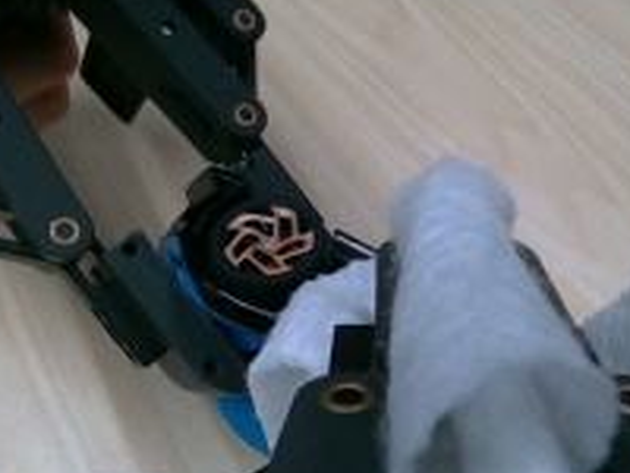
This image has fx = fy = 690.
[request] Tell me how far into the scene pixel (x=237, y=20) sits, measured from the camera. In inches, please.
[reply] 6.2 inches.
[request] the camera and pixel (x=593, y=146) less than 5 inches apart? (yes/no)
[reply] No.
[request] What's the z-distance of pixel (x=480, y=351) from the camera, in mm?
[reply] 68 millimeters.
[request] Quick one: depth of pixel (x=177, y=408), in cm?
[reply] 17.9 centimeters.
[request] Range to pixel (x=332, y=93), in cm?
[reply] 25.3 centimeters.
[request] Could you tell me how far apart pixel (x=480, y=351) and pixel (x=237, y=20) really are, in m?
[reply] 0.112 meters.
